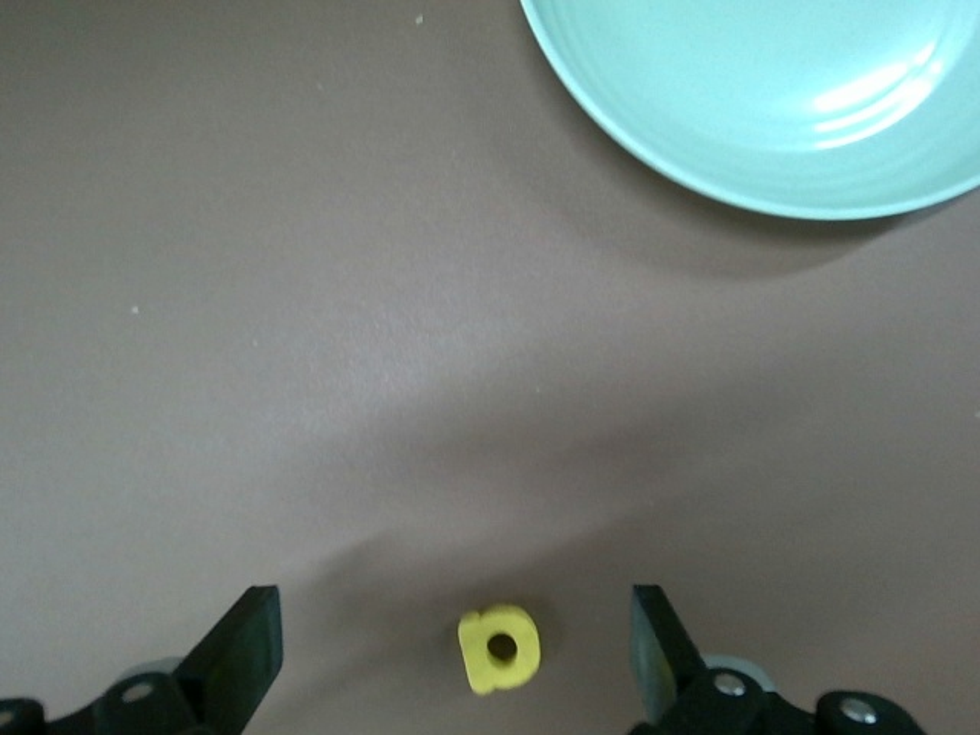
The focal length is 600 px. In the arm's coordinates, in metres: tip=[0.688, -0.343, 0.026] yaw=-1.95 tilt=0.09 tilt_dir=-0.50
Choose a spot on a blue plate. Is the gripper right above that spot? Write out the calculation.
Blue plate: at (812, 107)
Spot straight below the gripper: (463, 559)
Error right in the picture ≈ 0.125 m
Error up in the picture ≈ 0.153 m
Picture right, in the arm's axes = (cos(yaw), sin(yaw)) = (cos(-1.95), sin(-1.95)) = (-0.370, -0.929)
Picture up, in the arm's axes = (-sin(yaw), cos(yaw)) = (0.929, -0.370)
Move = error right × picture right + error up × picture up = 0.125 × (-0.370, -0.929) + 0.153 × (0.929, -0.370) = (0.096, -0.173) m
New position = tip + move = (0.688, -0.343) + (0.096, -0.173) = (0.784, -0.516) m
Length of the move = √(0.096² + (-0.173)²) = 0.198 m
Lined up (within 0.02 m)? 0.198 ≥ 0.02, so no
